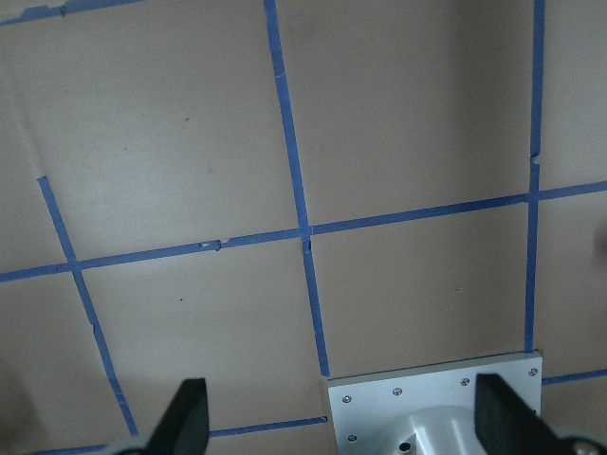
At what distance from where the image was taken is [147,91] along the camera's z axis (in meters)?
0.405

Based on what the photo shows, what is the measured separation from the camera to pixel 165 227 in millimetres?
452

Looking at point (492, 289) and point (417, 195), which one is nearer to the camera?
point (417, 195)

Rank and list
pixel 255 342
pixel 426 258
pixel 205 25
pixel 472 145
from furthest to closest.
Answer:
pixel 255 342, pixel 426 258, pixel 472 145, pixel 205 25

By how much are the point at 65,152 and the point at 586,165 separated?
20.27 inches

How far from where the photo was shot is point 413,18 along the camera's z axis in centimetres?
39.0

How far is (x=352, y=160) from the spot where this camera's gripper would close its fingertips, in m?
0.303

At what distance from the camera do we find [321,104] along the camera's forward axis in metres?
0.414

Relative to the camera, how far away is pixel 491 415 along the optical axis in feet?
0.434

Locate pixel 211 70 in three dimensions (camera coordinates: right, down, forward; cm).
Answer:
(-8.5, -14.4, 40.0)

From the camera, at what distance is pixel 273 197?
0.445 metres

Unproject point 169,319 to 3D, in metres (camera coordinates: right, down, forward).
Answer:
(-0.151, 0.101, 0.490)

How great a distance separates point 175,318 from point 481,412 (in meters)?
0.404

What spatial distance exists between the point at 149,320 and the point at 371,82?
34.4cm

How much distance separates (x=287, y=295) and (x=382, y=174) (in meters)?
0.165

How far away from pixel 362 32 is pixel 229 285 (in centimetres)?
28.5

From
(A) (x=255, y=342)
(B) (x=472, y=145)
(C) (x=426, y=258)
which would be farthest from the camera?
(A) (x=255, y=342)

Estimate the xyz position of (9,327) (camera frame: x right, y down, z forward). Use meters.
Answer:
(-0.328, 0.110, 0.487)

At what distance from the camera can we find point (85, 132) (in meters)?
0.417

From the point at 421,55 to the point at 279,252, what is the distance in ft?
0.773

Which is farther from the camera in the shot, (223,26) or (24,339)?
(24,339)

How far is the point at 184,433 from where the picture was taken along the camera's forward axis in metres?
0.120

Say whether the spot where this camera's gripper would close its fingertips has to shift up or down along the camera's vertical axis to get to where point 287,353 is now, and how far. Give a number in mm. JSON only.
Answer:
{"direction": "down", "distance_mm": 86}

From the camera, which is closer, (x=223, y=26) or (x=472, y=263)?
(x=223, y=26)

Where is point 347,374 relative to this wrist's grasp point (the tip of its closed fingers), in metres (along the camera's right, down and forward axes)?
(0.038, 0.115, 0.362)

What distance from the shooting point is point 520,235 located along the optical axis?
46.7 cm

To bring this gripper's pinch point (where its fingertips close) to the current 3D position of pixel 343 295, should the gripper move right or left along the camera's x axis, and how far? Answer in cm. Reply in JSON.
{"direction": "right", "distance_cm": 3.1}
